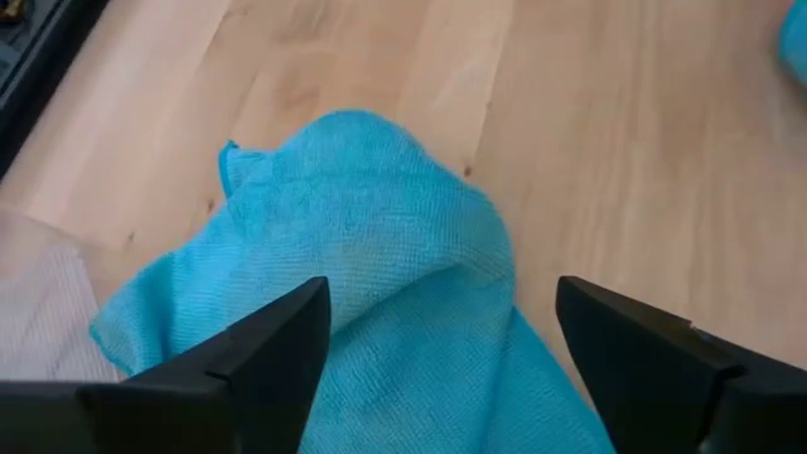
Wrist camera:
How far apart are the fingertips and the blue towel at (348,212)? 56 mm
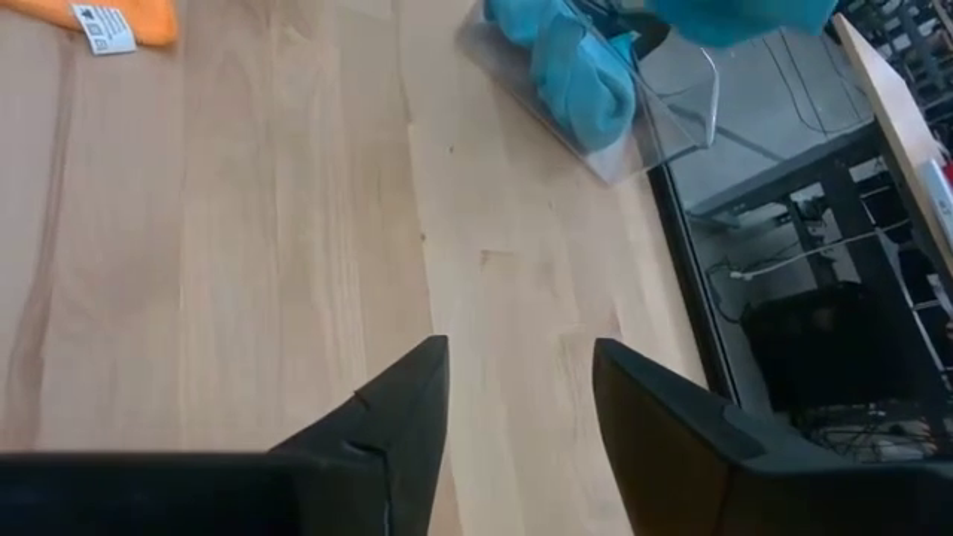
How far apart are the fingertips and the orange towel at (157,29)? 282 mm
